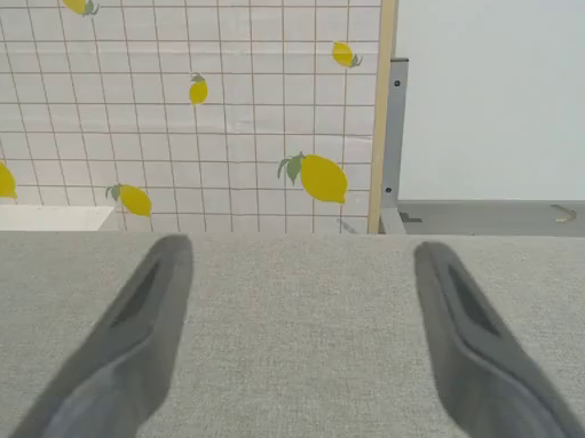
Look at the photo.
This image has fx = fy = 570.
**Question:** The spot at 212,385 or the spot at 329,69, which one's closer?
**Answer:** spot at 212,385

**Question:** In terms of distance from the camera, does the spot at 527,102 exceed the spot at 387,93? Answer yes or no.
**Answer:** Yes.

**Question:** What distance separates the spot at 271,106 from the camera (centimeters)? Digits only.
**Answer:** 90.3

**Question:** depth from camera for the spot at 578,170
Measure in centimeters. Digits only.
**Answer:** 111.8

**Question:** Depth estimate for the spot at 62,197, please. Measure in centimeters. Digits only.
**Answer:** 100.3

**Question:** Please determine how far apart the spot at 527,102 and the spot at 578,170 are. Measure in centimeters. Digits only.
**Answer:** 18.7

